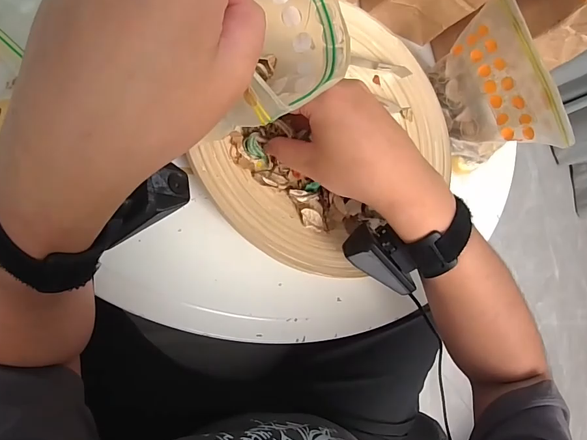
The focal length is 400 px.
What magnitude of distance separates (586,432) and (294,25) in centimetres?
268.2

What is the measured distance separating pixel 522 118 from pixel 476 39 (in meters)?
0.102

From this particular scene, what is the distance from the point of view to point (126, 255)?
0.299 metres

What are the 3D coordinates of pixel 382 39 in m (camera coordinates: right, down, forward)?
(0.101, -0.204, 0.413)

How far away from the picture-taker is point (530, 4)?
0.351 m

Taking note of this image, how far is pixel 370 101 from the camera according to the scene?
10.64 inches

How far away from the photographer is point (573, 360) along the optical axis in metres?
1.683

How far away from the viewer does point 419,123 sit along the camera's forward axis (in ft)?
1.396

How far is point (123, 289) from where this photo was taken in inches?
11.63

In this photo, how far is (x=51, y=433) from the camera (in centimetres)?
19.0

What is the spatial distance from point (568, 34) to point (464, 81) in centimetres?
15.2

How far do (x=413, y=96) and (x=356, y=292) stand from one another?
0.227 m

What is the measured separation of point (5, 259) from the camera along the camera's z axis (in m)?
0.133

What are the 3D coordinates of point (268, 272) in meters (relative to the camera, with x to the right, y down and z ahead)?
(-0.022, 0.047, 0.354)

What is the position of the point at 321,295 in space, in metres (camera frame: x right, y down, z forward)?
(0.027, 0.071, 0.372)

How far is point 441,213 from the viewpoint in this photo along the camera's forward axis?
268 millimetres
